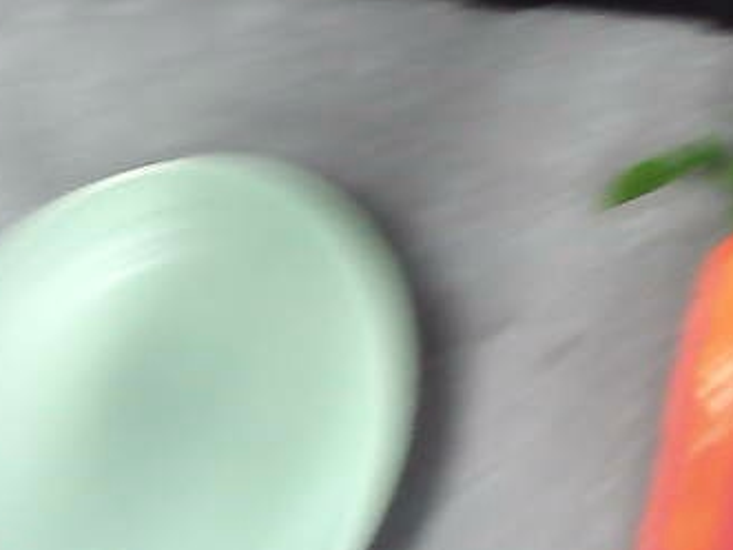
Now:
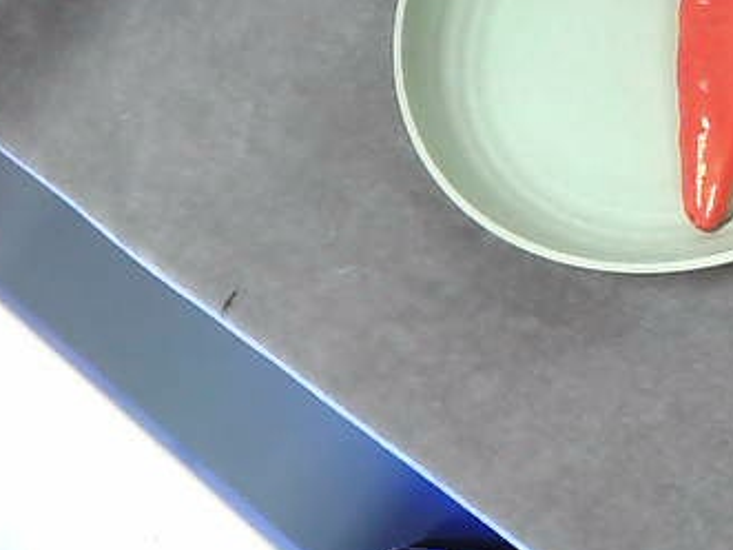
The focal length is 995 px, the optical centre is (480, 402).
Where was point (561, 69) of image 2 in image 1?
[52, 509]
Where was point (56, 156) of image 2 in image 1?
out of view
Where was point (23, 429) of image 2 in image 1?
out of view
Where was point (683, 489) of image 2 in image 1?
out of view
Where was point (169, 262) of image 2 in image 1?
out of view
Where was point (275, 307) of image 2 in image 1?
out of view
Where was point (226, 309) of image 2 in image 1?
out of view
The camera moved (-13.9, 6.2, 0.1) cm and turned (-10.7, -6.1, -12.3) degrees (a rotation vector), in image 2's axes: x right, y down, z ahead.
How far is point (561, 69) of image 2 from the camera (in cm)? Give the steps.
Match in image 1: (52, 509)
Lens distortion: small
With the camera's turn undone = (52, 509) rotated by (10.7, 6.1, 12.3) degrees = (177, 244)
Parallax in x = 177 - 561 = -384 px
Pixels from centre = 177 - 480 = -303 px
Depth = (focal length * move right - pixels from centre * move ahead) / parallax = (995 * (-13.9) - (-303) * 0.1) / (-384) = (-13830.5 - (-30.3)) / (-384) = -13800.2 / (-384) = 35.9 cm
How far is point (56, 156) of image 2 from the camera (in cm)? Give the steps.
Match in image 1: out of view, so can't triangulate
Depth by eye ≈ 43.3 cm
